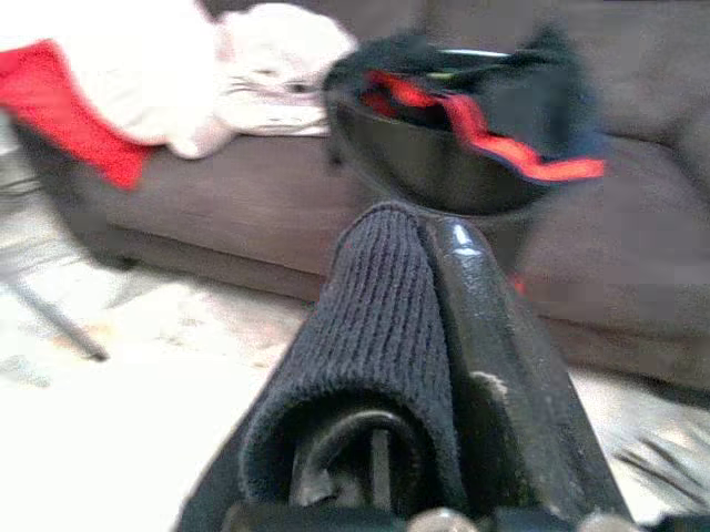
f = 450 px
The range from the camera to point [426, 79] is 43.2 centimetres.
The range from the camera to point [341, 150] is 50.6 centimetres.
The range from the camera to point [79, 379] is 104.1 centimetres.
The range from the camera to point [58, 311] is 121.2 centimetres.
